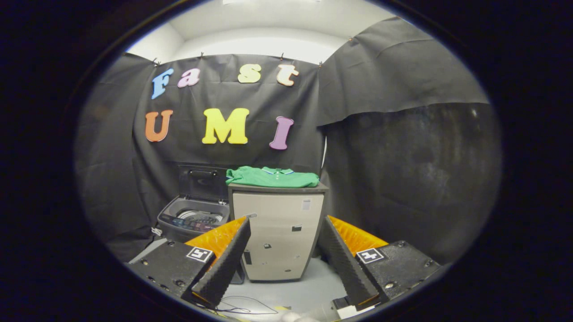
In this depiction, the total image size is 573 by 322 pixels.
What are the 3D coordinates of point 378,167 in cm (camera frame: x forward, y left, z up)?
(63.0, -44.3, -2.6)

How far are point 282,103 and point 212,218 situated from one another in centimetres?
105.7

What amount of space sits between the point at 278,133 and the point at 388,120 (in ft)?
2.616

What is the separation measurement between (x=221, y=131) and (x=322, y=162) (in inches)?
33.13

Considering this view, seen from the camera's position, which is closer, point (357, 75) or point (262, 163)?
point (357, 75)

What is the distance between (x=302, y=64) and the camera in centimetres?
103.9

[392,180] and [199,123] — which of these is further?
[199,123]

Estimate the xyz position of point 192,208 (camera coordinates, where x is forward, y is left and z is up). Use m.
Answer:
(0.668, 0.582, -0.315)

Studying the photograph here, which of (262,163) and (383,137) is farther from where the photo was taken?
(262,163)

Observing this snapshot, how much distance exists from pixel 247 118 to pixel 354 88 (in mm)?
788

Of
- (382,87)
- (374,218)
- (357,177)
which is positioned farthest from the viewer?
(357,177)

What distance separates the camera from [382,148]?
600 millimetres

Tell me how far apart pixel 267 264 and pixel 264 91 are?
1357 mm

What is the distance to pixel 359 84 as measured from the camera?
602 mm

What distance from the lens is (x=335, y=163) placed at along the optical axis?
100.3 cm

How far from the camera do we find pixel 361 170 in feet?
2.485

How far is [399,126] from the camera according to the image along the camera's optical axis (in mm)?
484

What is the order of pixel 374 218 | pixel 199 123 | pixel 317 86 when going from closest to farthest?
pixel 374 218, pixel 199 123, pixel 317 86

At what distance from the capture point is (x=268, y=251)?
1.816ft

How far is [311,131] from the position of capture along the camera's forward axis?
112.2 cm

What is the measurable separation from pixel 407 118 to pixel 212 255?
2.359ft

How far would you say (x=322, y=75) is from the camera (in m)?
1.013

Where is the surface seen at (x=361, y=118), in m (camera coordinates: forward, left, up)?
(0.728, -0.408, 0.291)
